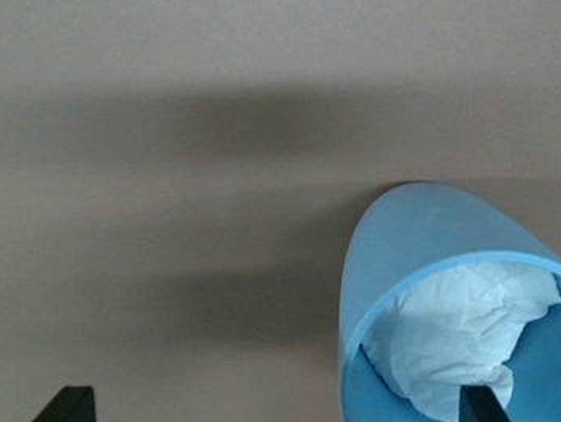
**Which lies at the greater depth: the crumpled white paper seen at x=456, y=325 or the spot at pixel x=145, y=77?**
spot at pixel x=145, y=77

**For the log: distance between the cup seen at x=441, y=228 and the crumpled white paper seen at x=456, y=325 (cm)? A rough figure will do. Number only.**
4

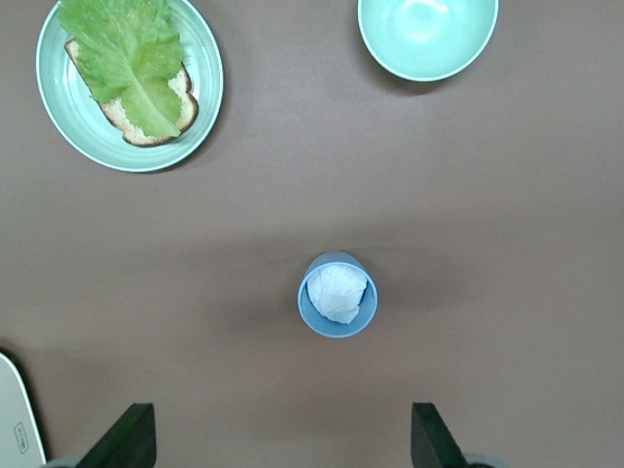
**Which lies at the greater depth: the crumpled white wad seen at x=336, y=293 or the spot at pixel x=313, y=378?**
spot at pixel x=313, y=378

**For the log: distance between the crumpled white wad seen at x=336, y=293 and the spot at pixel x=44, y=121 (cm)? A rough figure will do. Number only.**
38

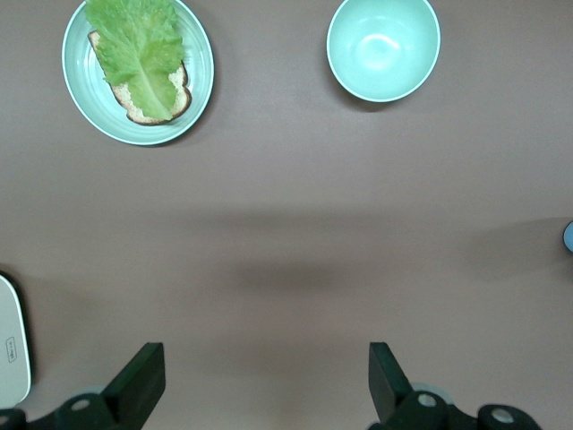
**Which lies at the greater depth: the spot at pixel x=249, y=355 or the green plate seen at x=195, y=45?**
spot at pixel x=249, y=355

**For the log: distance between the pale green bowl seen at x=382, y=47 and the green plate seen at x=195, y=45 (cm)? A rough figure will do. Number only.**
25

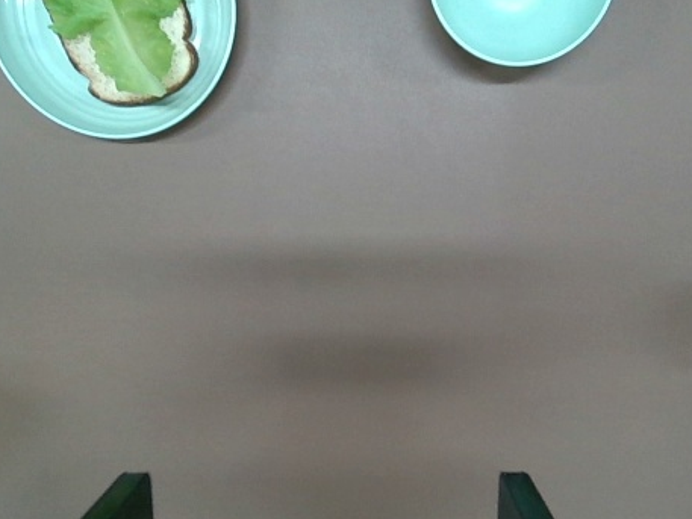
**For the log: distance between the spot at pixel x=17, y=24 and the spot at pixel x=91, y=363 (cm)? A rough figure will do. Number only.**
29

